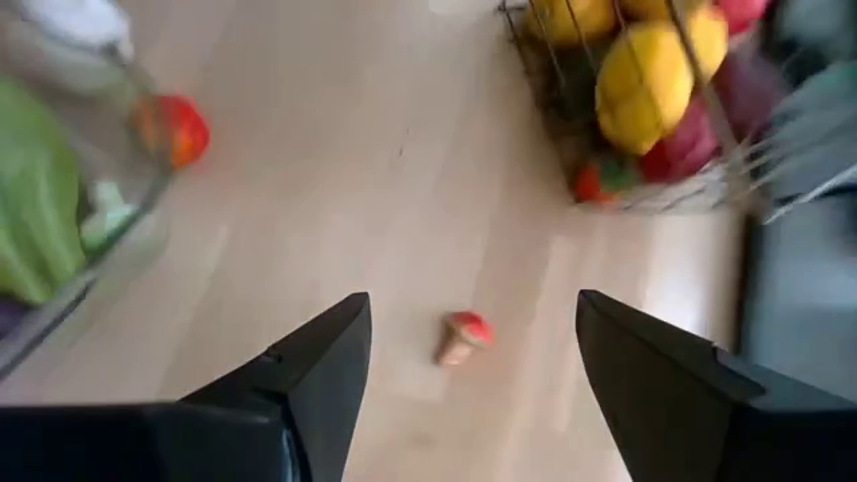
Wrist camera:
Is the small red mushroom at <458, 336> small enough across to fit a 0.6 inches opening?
No
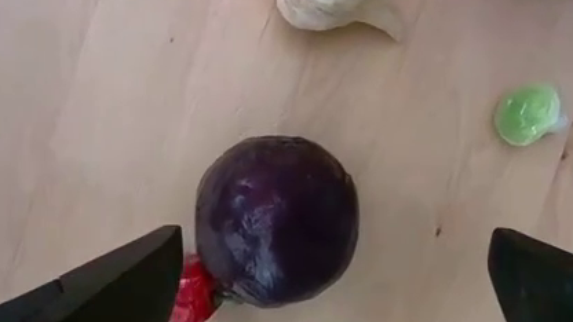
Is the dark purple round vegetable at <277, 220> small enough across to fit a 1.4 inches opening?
No
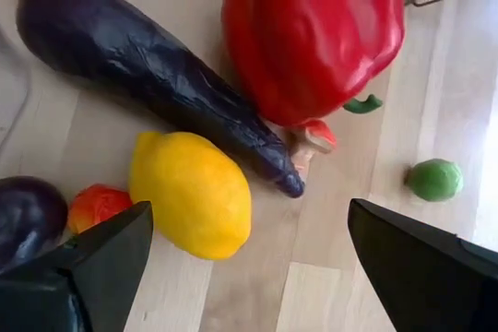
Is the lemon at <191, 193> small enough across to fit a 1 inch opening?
No
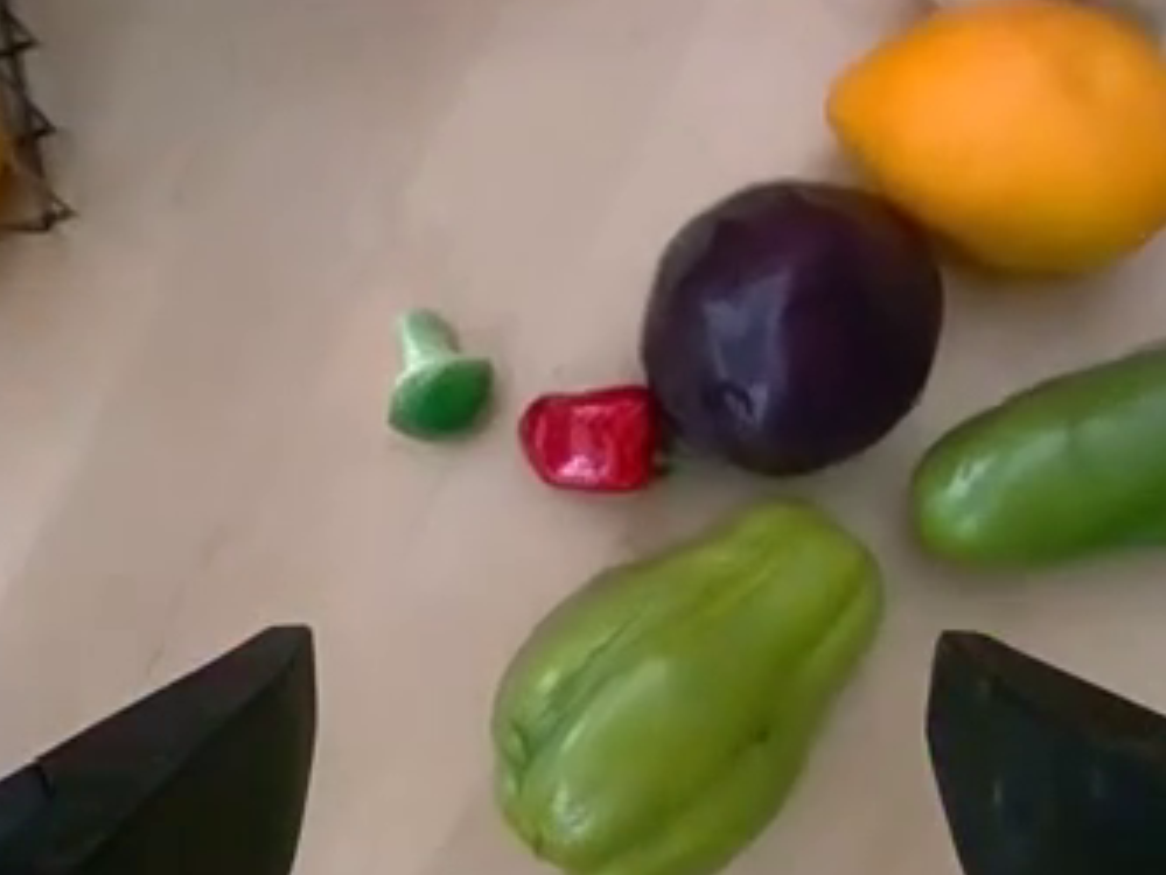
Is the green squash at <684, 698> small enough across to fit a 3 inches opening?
Yes
